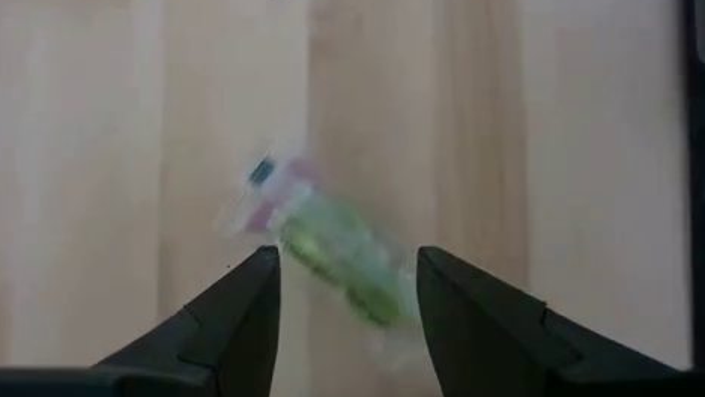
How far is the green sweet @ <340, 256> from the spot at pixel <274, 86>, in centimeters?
5.9
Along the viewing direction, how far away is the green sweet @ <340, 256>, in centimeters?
15.8
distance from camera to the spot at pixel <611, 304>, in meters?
0.179
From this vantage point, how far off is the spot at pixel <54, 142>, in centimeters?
13.8
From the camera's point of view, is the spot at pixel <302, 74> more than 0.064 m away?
yes
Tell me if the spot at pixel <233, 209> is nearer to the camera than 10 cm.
no
